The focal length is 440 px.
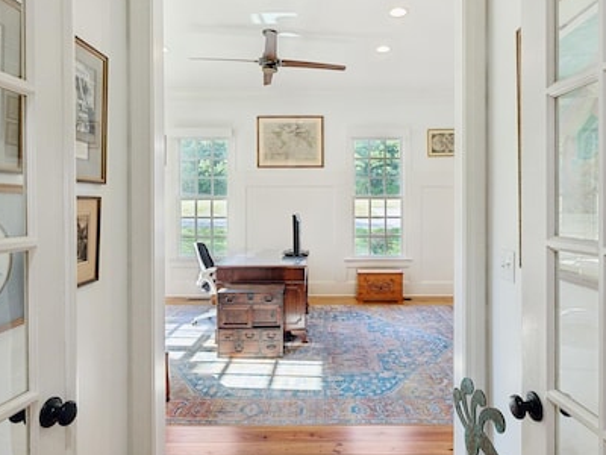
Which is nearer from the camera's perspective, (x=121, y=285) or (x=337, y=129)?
(x=121, y=285)

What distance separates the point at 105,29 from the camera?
5.83ft

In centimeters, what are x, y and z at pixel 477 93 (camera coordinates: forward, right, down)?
(188, 77, -59)

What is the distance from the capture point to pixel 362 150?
653cm

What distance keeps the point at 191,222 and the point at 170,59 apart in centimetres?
241

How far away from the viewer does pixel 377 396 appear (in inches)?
124

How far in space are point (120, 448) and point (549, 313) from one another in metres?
1.79

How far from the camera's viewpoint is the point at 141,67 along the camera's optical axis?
195 cm

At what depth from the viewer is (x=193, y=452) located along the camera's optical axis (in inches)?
98.1

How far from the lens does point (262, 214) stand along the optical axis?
6554mm

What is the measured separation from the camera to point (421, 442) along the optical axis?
2.50 meters

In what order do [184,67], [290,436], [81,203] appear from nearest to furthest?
1. [81,203]
2. [290,436]
3. [184,67]

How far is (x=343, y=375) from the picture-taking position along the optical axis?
11.8 feet

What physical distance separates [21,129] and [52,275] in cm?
33

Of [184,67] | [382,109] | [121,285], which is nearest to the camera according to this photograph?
[121,285]

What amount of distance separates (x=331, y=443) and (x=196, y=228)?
4.65m

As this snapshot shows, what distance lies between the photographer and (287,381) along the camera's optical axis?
11.4 feet

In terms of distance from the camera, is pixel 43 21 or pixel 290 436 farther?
pixel 290 436

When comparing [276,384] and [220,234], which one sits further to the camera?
[220,234]

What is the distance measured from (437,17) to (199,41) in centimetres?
233

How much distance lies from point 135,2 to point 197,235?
4.95 m

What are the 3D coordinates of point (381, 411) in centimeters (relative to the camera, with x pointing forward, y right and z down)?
(291, 52, 120)

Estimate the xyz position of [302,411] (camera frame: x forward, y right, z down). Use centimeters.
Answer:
(294, 0, 120)
